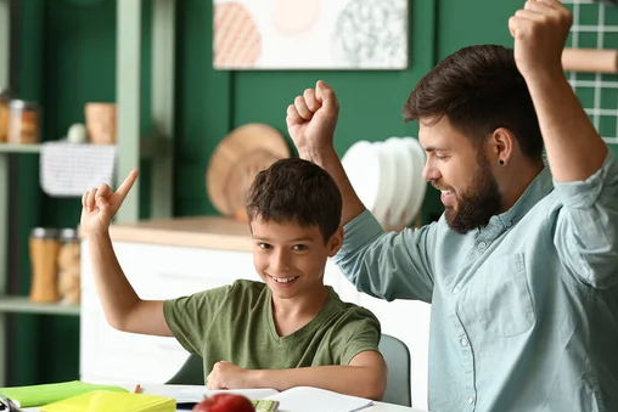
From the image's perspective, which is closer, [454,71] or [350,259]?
[454,71]

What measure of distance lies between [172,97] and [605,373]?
8.24 feet

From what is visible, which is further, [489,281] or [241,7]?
[241,7]

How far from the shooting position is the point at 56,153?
3.83 metres

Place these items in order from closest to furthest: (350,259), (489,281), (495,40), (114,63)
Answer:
(489,281) < (350,259) < (495,40) < (114,63)

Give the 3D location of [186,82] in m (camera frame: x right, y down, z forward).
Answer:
(-0.42, -0.42, 4.02)

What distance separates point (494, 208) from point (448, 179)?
0.09 metres

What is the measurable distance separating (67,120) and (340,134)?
43.6 inches

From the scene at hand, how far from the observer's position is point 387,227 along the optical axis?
324 centimetres

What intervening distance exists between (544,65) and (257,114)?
243 cm

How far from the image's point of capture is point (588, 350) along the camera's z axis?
172cm

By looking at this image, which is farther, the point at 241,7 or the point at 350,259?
the point at 241,7

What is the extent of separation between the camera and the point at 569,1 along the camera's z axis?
3.28 m

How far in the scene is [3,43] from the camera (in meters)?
4.15

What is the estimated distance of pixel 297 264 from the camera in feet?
6.27

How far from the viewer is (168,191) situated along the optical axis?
158 inches

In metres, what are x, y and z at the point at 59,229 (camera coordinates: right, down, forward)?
(-0.90, 0.08, 4.25)

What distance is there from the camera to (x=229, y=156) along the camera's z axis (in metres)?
3.86

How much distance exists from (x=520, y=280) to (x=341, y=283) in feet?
4.46

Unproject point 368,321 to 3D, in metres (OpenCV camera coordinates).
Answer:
(0.10, 0.19, 1.94)

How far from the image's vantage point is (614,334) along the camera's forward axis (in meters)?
1.74

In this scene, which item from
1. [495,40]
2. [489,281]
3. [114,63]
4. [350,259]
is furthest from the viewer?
[114,63]

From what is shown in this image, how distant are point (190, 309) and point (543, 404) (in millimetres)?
662
